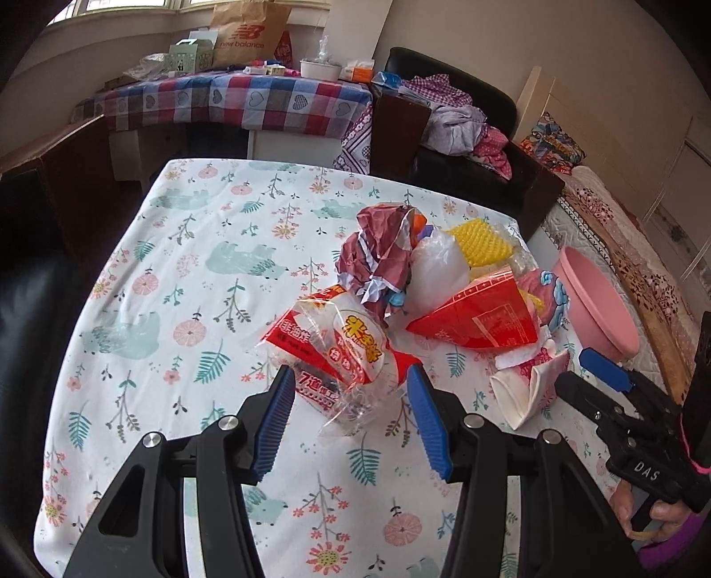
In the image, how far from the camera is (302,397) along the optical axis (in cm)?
15.2

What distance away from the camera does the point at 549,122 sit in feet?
3.47

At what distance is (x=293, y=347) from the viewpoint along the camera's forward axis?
0.470 feet

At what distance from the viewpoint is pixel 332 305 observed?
0.15 m

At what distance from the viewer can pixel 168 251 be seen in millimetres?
191

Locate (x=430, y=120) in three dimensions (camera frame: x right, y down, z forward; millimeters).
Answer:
(317, -749, 915)

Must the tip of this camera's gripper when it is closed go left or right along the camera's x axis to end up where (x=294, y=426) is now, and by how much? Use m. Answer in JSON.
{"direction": "left", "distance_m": 0.033}

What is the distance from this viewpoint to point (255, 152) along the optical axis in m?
0.89

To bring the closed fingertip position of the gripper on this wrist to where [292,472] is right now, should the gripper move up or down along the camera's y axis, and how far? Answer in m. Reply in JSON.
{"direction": "down", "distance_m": 0.057}

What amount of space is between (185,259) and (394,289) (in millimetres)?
167

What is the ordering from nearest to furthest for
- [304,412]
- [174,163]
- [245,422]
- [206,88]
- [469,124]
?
1. [245,422]
2. [304,412]
3. [174,163]
4. [206,88]
5. [469,124]

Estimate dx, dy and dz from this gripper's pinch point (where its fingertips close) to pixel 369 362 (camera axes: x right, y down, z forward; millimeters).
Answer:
(8, -5, 5)

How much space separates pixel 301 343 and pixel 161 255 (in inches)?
6.01

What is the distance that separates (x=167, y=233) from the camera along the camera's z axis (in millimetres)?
202

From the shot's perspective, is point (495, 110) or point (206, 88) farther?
point (495, 110)

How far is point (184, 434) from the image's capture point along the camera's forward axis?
0.12m

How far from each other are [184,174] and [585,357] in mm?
454

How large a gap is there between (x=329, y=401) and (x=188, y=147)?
167.4cm

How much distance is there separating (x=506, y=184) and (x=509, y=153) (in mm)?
211

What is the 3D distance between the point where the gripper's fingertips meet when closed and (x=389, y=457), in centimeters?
6.2

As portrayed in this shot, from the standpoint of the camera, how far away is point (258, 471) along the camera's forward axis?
0.209 ft

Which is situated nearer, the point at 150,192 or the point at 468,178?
the point at 150,192

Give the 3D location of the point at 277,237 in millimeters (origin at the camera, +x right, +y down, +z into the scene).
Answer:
(-69, -58, 234)

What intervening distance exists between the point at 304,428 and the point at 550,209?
1.39m

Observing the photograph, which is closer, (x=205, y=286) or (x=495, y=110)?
(x=205, y=286)

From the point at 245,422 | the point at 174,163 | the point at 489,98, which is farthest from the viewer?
the point at 489,98

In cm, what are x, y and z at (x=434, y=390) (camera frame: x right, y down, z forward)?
(3.0, 3.3, 9.6)
